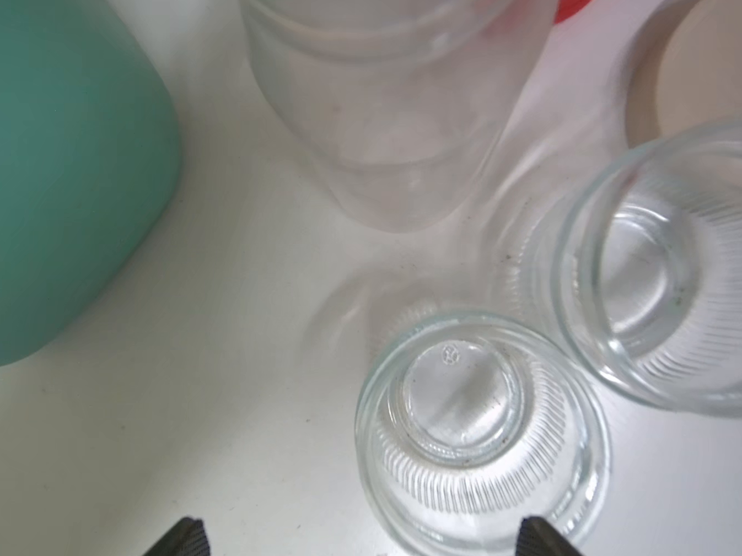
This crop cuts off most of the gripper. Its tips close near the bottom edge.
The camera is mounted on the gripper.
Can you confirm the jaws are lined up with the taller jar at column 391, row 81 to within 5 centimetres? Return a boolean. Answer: False
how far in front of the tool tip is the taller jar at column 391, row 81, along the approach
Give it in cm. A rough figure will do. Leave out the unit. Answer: 14
